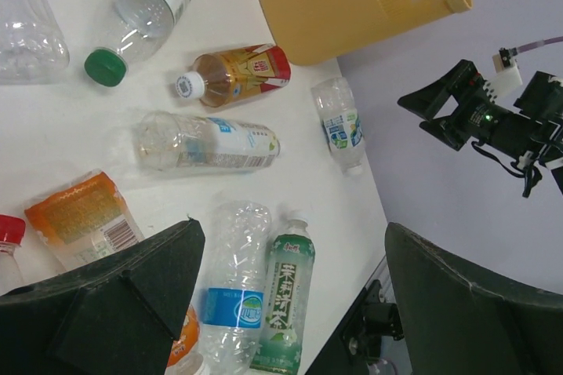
gripper approach distance the orange bottle at (235, 74)	28.6 centimetres
the orange bottle at (235, 74) side relative to gripper (left/right)	left
